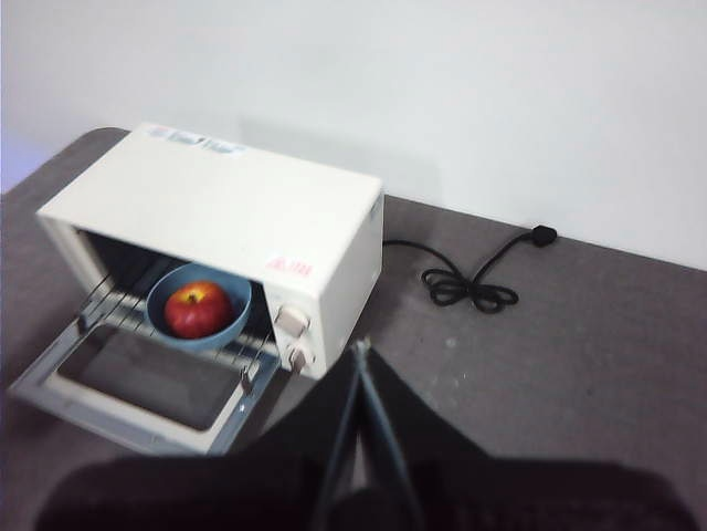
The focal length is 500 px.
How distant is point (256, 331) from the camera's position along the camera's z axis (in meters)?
0.658

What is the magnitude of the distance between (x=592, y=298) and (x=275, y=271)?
1.644 ft

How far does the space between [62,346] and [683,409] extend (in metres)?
0.798

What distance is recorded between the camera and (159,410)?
0.634 metres

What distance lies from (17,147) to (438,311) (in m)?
1.104

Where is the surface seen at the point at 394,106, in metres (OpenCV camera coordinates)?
(0.050, -0.243, 0.771)

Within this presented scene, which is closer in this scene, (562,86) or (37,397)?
(37,397)

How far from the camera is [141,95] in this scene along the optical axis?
963 millimetres

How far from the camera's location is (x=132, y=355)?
68.6 centimetres

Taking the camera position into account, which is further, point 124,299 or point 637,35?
point 124,299

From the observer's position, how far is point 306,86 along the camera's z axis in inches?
31.69

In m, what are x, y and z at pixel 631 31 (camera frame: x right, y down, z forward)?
(0.311, -0.268, 0.577)

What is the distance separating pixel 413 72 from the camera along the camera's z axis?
71.6 cm

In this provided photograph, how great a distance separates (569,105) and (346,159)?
380 mm

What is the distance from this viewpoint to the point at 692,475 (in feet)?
1.897

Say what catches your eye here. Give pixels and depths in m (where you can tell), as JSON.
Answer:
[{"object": "oven", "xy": [238, 221], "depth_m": 0.561}, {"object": "cord", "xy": [470, 290]}, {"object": "blue bowl", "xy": [199, 342], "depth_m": 0.541}]

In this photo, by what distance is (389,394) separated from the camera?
10.1 cm

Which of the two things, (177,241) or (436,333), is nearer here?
(177,241)
